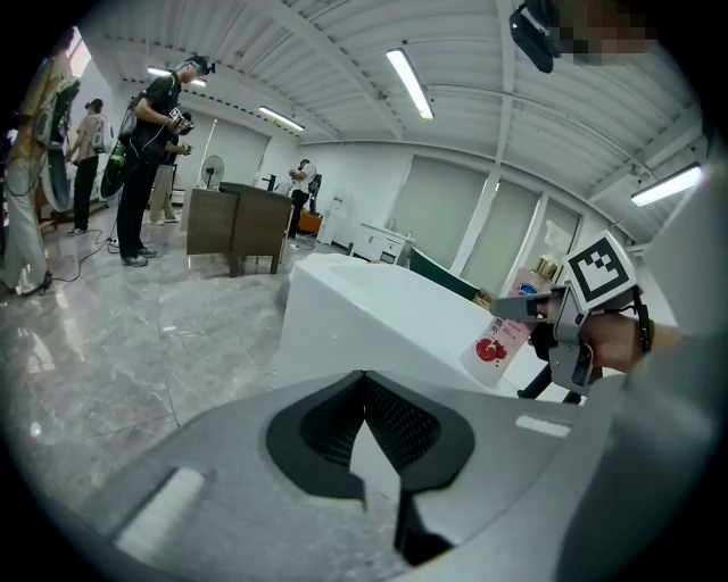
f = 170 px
camera proximity the spot at (476, 347) vs the spot at (402, 132) - The spot at (476, 347).
camera range gap the spot at (360, 160) over the spot at (480, 254) - 96 cm.
more distant of the spot at (288, 240) / the spot at (491, 257) - The spot at (288, 240).
est. distance the spot at (476, 347) to the spot at (491, 257) - 326 cm.
the spot at (222, 255) camera distance - 159 cm.
